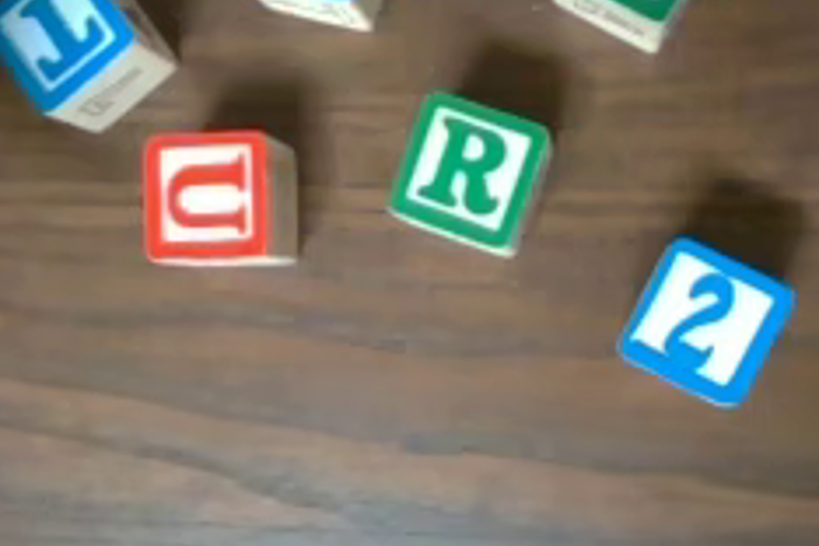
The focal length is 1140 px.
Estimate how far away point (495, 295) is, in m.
0.292
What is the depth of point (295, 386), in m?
0.303
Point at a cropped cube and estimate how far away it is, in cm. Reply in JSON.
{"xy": [92, 61], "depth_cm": 27.3}
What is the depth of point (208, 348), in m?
0.306
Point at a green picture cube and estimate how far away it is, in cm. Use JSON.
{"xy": [470, 176], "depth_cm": 26.0}
